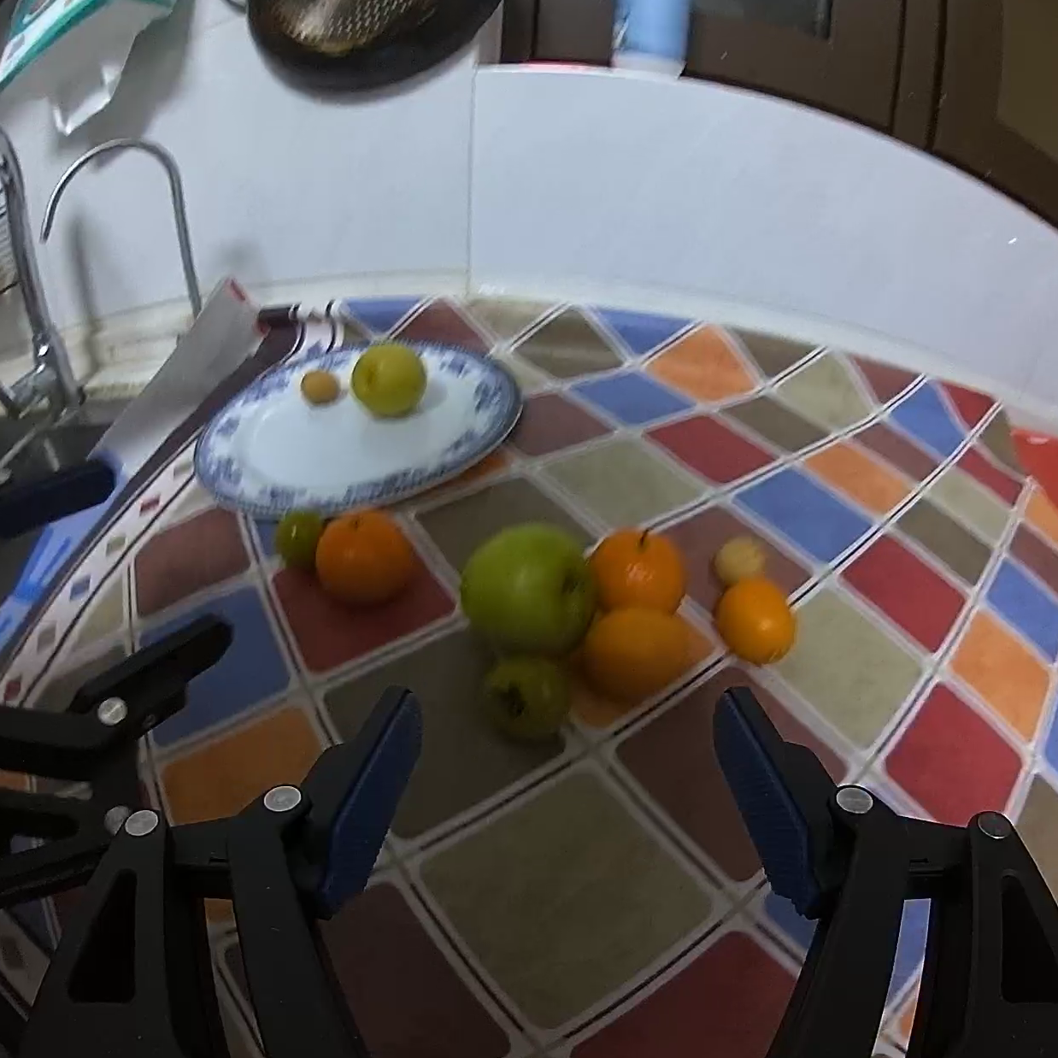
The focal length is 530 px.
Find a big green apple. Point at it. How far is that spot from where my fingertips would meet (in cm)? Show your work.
Where the fingertips would meet: at (571, 695), depth: about 12.9 cm
Big green apple: at (528, 596), depth: about 17.5 cm
Ahead = object depth - fingertip depth = 17.5 - 12.9 = 4.6 cm
Right of the fingertips: about -1.4 cm
Down from the fingertips: about -2.1 cm
Total distance = sqrt(ahead^2 + right^2 + down^2) = sqrt(4.6^2 + (-1.4)^2 + (-2.1)^2) = 5.2 cm
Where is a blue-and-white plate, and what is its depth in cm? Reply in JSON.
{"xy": [277, 454], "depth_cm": 29.0}
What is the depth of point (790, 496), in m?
0.296
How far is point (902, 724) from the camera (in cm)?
18.6
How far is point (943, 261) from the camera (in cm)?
33.6
